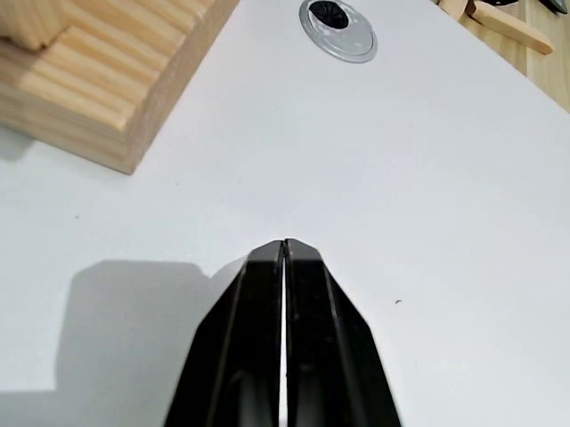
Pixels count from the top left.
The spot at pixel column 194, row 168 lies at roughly 118mm from the camera.
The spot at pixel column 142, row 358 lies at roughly 89mm from the camera.
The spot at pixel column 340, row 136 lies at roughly 151mm from the camera.
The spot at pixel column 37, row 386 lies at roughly 79mm from the camera.
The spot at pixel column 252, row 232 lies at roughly 117mm from the camera.
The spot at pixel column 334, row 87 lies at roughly 162mm from the camera.
